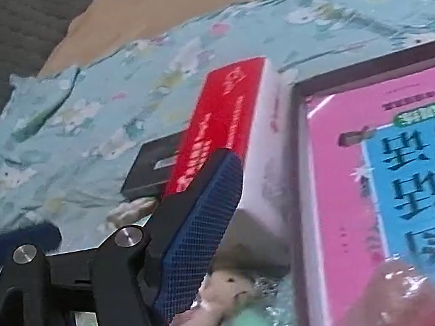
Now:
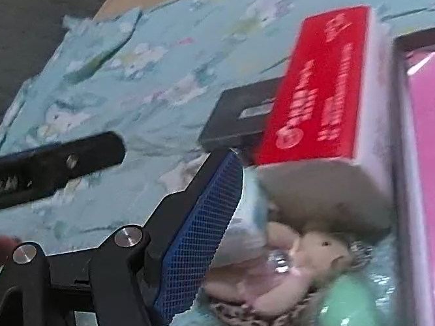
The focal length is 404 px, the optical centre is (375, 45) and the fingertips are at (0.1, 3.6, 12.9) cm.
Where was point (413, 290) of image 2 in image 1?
[309, 320]
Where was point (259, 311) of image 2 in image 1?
out of view
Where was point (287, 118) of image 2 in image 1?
[186, 168]
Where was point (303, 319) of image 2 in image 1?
out of view
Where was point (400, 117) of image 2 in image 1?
[297, 160]
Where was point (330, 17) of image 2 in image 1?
[229, 70]
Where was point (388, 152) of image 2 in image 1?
[280, 195]
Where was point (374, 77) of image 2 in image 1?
[265, 126]
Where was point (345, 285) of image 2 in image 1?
[247, 317]
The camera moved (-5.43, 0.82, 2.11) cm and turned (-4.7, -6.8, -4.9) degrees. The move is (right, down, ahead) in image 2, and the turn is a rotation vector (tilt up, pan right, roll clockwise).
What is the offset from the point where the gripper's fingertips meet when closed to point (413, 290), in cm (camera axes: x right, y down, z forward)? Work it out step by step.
Match in image 1: (309, 320)
Lens distortion: too large to triangulate
Depth ≈ 20.5 cm
Right of the camera ≈ 2.3 cm
Down from the camera ≈ 14.4 cm
Offset = (right, down, depth) - fingertips = (2.3, 14.4, 20.5) - (0.1, 3.6, 12.9) = (2.2, 10.8, 7.6) cm
Between the fingers? no
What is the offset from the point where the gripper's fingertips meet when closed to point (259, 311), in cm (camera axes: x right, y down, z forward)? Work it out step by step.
Match in image 1: out of view, so can't triangulate
Depth ≈ 19.6 cm
Right of the camera ≈ -6.9 cm
Down from the camera ≈ 16.0 cm
Offset = (right, down, depth) - fingertips = (-6.9, 16.0, 19.6) - (0.1, 3.6, 12.9) = (-7.0, 12.4, 6.7) cm
Between the fingers? no
